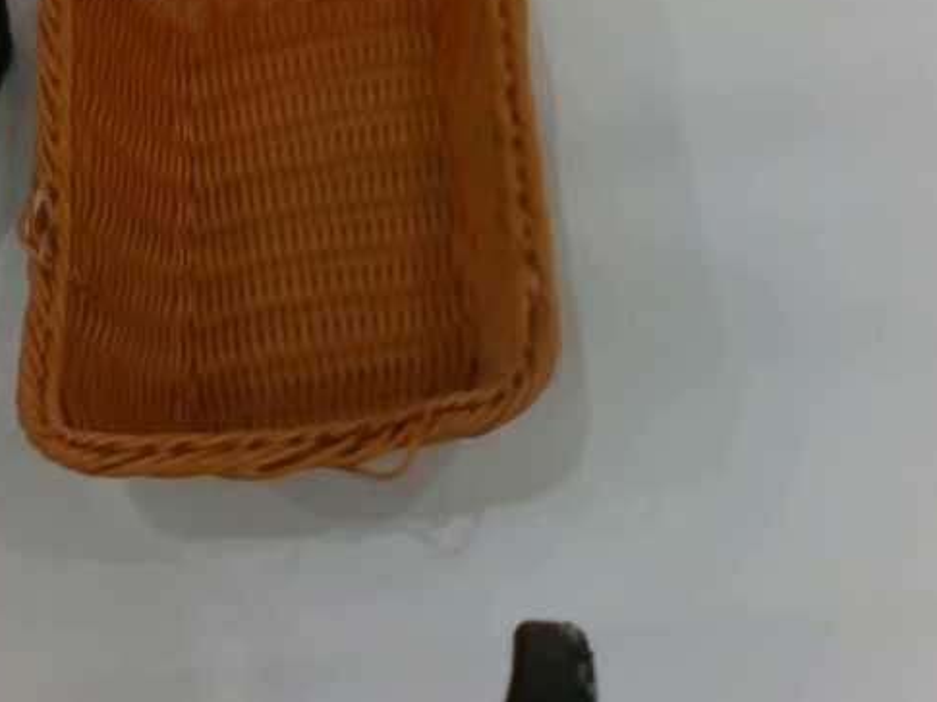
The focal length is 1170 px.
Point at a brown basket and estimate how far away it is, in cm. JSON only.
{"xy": [286, 236], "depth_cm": 52.6}
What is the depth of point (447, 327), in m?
0.50
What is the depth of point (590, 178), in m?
0.52
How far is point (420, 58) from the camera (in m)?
0.55
